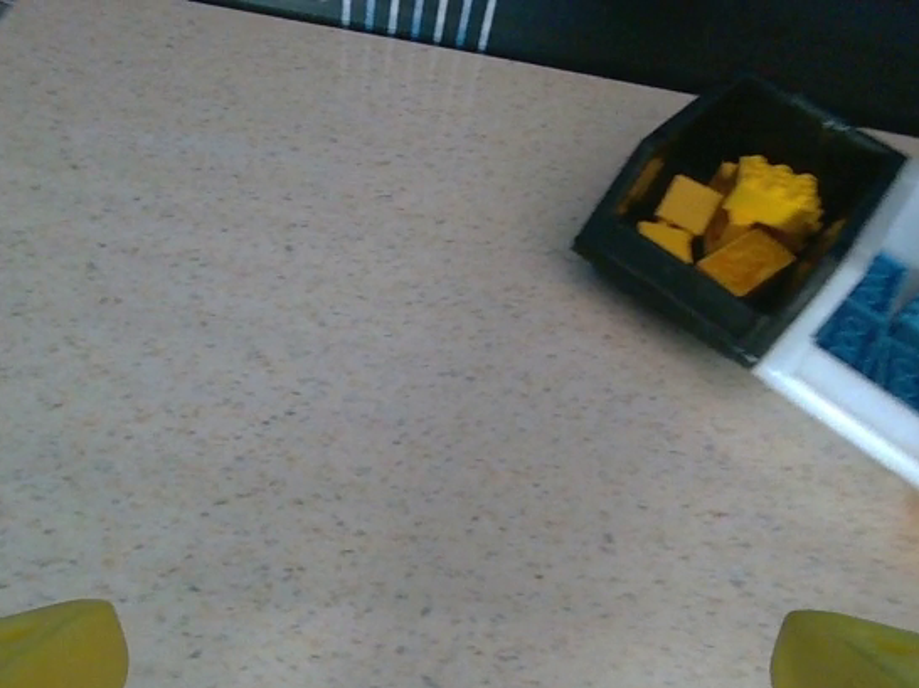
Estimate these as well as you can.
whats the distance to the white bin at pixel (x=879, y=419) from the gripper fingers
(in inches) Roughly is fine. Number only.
13
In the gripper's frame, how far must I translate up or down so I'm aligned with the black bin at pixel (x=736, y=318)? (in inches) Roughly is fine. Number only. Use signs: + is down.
2
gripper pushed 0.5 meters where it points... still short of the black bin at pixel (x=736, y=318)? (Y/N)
N
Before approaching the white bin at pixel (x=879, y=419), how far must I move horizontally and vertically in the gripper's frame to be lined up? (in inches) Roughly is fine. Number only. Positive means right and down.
9, 3
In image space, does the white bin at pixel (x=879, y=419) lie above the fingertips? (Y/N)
Y
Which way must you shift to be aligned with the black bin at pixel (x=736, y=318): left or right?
right
